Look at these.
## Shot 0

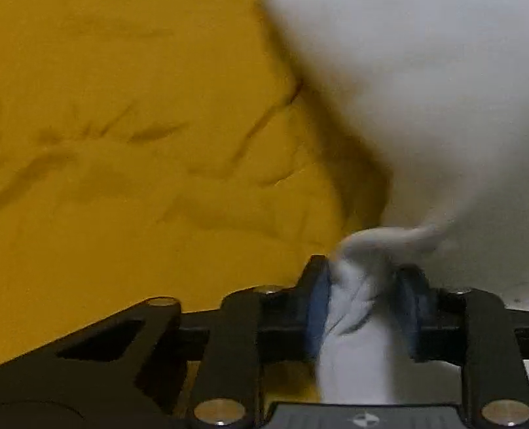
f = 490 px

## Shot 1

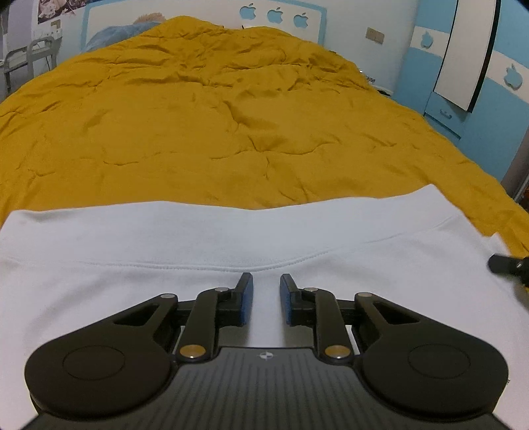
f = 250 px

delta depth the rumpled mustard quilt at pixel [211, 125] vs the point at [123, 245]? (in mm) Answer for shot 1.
The rumpled mustard quilt at pixel [211, 125] is 183 millimeters farther back.

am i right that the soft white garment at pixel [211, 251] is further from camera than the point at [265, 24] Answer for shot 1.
No

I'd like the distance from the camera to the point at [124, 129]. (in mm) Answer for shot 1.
296 millimeters or so.

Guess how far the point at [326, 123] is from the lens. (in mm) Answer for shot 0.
The camera is 211 millimeters from the point at [326, 123].

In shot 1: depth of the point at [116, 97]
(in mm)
It's about 421 millimeters away.

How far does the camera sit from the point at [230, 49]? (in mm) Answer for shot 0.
Its depth is about 235 millimeters.

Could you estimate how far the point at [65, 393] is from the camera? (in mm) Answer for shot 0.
Roughly 69 millimeters.

